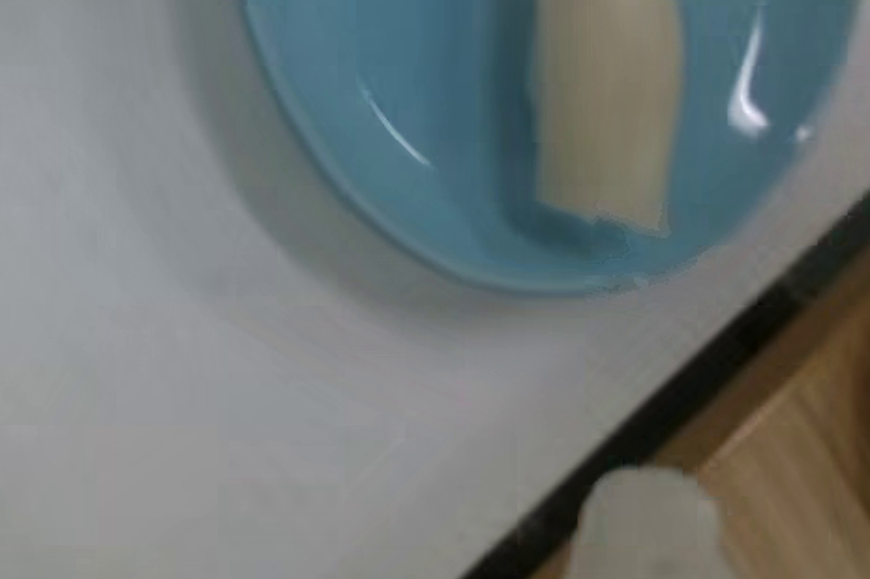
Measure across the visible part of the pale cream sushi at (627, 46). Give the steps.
Actual size ≈ 4.5 cm
Edges: (535, 46), (683, 46)
Apparent size = 683 - 535 = 148 px
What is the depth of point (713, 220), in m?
0.399
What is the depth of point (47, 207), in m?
0.326
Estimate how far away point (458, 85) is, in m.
0.360
